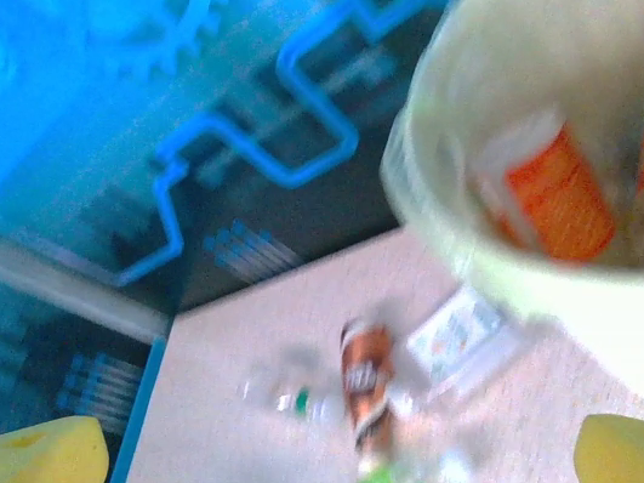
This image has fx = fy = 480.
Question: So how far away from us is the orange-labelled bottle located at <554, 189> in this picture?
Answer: Approximately 10.1 in.

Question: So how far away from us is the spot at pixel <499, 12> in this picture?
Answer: Approximately 11.6 in.

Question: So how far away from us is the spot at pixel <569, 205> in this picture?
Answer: Approximately 10.3 in.

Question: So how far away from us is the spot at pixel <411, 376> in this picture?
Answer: Approximately 18.7 in.

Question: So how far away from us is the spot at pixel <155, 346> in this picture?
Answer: Approximately 40.1 in.

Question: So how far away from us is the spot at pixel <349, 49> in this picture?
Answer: Approximately 18.9 in.

